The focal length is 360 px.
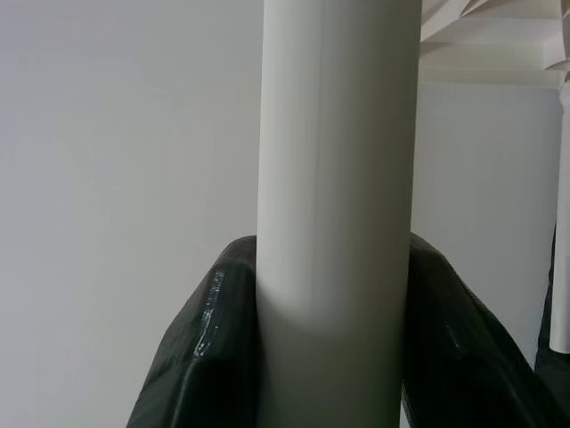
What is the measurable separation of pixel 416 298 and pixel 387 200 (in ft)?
0.064

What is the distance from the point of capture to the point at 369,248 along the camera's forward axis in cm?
6.3

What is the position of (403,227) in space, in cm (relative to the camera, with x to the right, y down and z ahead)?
(2.1, 0.3, 6.7)

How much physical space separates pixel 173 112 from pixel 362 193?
405 mm

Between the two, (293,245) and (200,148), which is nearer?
(293,245)

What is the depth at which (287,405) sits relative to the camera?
66mm

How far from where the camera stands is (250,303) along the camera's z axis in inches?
2.62

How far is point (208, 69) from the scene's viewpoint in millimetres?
416

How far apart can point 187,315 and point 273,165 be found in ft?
0.100

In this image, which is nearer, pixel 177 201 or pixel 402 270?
pixel 402 270

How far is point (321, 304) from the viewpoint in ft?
0.206

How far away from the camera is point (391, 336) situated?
0.068 m

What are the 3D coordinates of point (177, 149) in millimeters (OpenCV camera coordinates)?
(-130, -76, 428)

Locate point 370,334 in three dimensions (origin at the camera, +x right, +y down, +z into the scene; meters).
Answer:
(0.015, 0.022, 0.065)

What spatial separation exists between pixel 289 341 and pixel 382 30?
2.22 inches

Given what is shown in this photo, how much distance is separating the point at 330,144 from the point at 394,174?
0.043ft

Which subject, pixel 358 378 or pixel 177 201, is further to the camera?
pixel 177 201

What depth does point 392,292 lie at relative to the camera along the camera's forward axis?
0.066m

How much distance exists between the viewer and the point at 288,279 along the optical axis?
0.211 feet

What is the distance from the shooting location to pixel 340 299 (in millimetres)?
62
